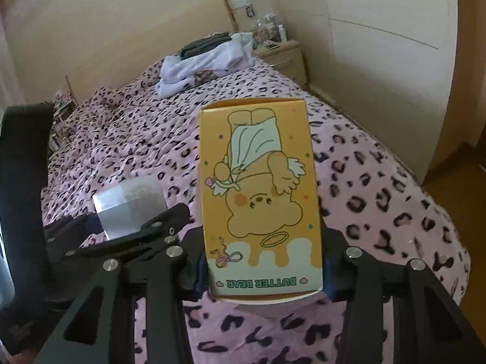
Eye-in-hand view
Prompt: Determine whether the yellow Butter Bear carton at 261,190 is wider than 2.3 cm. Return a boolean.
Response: True

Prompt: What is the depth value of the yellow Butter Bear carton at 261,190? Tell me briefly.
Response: The camera sees the yellow Butter Bear carton at 261,190 at a depth of 82 mm.

